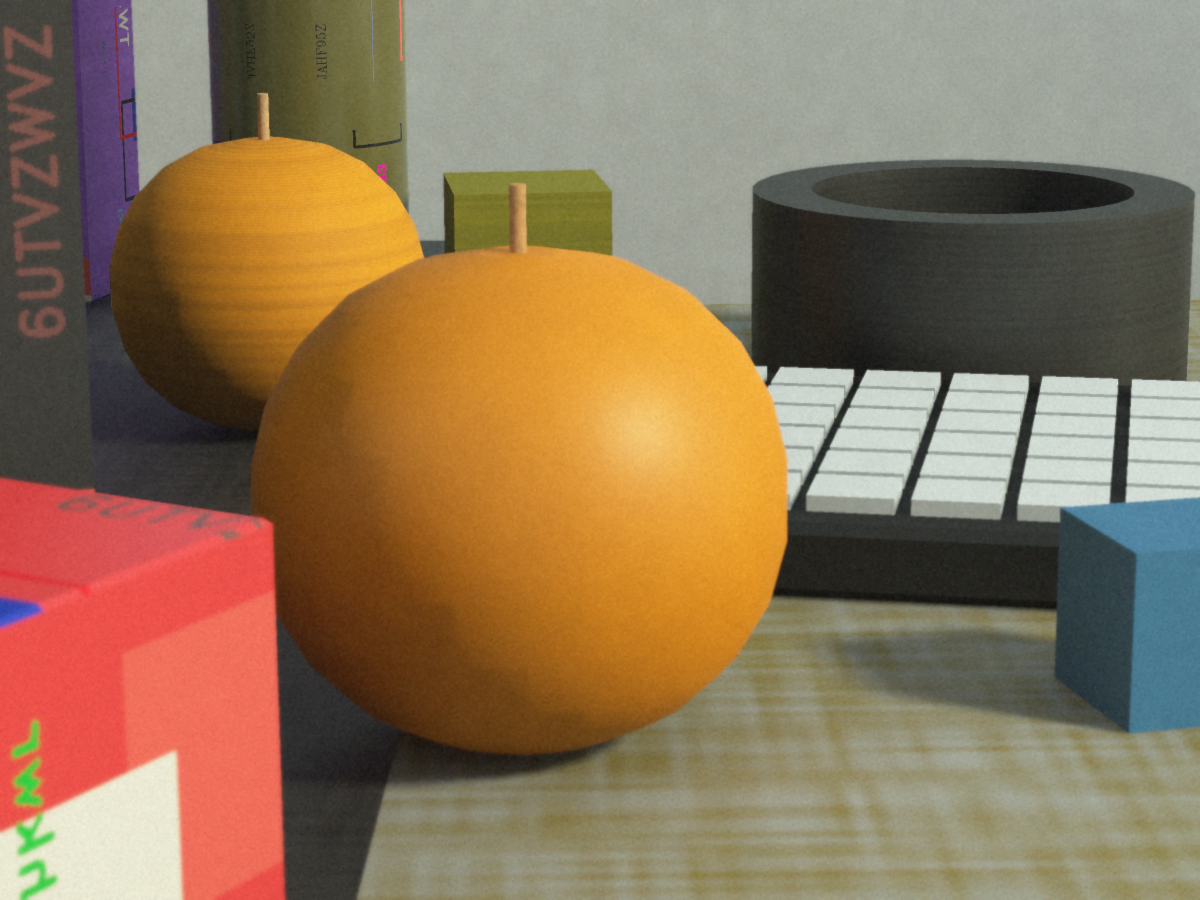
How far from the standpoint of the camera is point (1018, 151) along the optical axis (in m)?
3.88

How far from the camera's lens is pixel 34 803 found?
30.9 centimetres

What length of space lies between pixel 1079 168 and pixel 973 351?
0.10 metres

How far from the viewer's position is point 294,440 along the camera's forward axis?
16.18 inches

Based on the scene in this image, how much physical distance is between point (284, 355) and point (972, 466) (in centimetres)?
15.9

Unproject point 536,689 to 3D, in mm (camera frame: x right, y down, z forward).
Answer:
(-9, 34, 405)

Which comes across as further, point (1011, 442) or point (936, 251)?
point (936, 251)

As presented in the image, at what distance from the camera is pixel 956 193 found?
2.344 feet

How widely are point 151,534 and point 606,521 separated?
3.22 inches

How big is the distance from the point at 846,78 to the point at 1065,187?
309.8cm

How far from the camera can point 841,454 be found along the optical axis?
0.55 metres

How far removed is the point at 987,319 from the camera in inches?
24.84

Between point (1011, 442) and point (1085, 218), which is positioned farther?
point (1085, 218)

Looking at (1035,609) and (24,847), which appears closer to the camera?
(24,847)

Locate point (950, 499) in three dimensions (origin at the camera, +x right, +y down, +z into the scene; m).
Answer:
(0.063, 0.009, 0.515)

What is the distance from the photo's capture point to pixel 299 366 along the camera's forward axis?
0.42m

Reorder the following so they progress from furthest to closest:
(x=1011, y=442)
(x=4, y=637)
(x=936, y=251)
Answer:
(x=936, y=251) → (x=1011, y=442) → (x=4, y=637)

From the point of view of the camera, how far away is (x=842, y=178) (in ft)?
2.30

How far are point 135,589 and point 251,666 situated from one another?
0.084ft

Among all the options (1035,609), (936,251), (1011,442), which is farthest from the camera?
(936,251)

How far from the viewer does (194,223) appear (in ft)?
2.01

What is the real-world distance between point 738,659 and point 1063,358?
183 mm

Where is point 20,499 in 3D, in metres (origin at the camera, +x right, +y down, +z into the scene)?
(-0.071, 0.006, 0.351)
